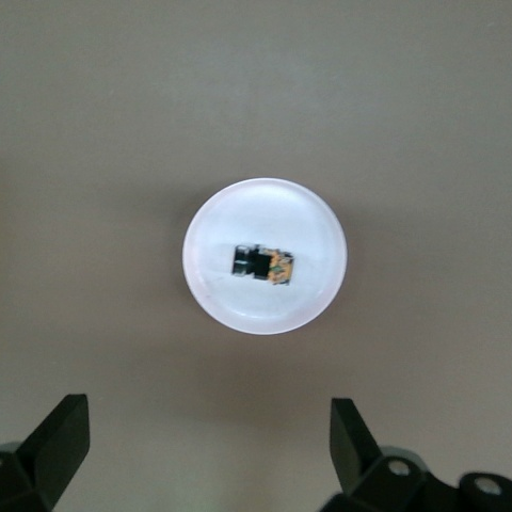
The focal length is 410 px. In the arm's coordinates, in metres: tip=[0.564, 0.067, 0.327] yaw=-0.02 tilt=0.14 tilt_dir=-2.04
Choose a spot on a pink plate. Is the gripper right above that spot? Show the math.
Pink plate: at (313, 224)
Where the gripper would land: (245, 240)
Offset right in the picture ≈ 0.077 m
Offset up in the picture ≈ 0.020 m
Picture right, in the arm's axes = (cos(yaw), sin(yaw)) = (cos(-0.02), sin(-0.02)) = (1.000, -0.020)
Picture up, in the arm's axes = (-sin(yaw), cos(yaw)) = (0.020, 1.000)
Move = offset right × picture right + offset up × picture up = 0.077 × (1.000, -0.020) + 0.020 × (0.020, 1.000) = (0.077, 0.018) m
Target = tip + move = (0.564, 0.067) + (0.077, 0.018) = (0.641, 0.085) m
Distance to move = √(0.077² + 0.018²) = 0.079 m
Lined up (within 0.02 m)? 0.079 ≥ 0.02, so no
